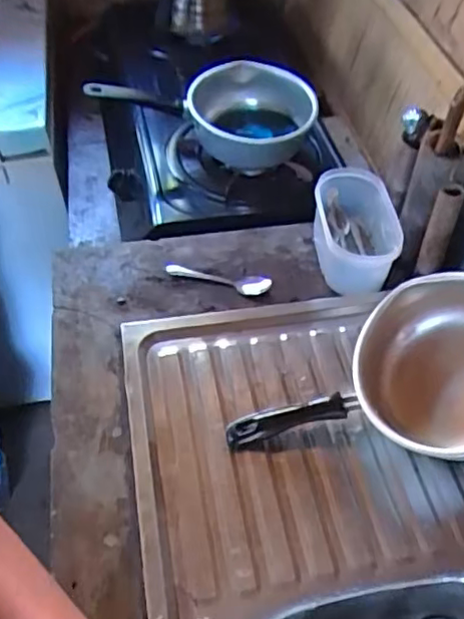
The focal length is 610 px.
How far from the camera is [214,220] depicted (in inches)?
34.89

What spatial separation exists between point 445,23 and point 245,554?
2.675ft

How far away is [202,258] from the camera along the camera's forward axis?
0.831 meters

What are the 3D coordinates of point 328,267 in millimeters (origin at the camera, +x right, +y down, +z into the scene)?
(123, -54, 775)

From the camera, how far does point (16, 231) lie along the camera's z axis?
1.200 metres

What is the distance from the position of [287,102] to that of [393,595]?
744 mm

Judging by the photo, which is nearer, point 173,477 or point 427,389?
point 173,477

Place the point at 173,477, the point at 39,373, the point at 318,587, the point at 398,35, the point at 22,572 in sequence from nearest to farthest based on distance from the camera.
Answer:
1. the point at 22,572
2. the point at 318,587
3. the point at 173,477
4. the point at 398,35
5. the point at 39,373

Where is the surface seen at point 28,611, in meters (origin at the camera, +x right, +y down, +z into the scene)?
(-0.114, 0.170, 0.347)

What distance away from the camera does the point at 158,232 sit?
864mm

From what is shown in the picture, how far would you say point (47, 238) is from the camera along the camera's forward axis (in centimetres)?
120.6

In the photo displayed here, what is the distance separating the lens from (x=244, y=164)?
95.5 cm

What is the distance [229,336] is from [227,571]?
273 millimetres

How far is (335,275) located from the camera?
2.518ft

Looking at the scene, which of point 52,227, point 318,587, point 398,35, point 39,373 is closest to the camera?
point 318,587

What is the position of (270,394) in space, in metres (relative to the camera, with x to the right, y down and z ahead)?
(0.044, 0.098, 0.704)

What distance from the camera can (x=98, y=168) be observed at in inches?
45.88

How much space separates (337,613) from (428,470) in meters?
0.179

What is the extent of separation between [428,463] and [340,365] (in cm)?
14.6

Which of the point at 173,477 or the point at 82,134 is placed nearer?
the point at 173,477

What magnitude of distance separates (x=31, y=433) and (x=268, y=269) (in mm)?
926

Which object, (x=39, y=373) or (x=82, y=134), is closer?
(x=82, y=134)

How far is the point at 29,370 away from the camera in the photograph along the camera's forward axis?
156.5 cm
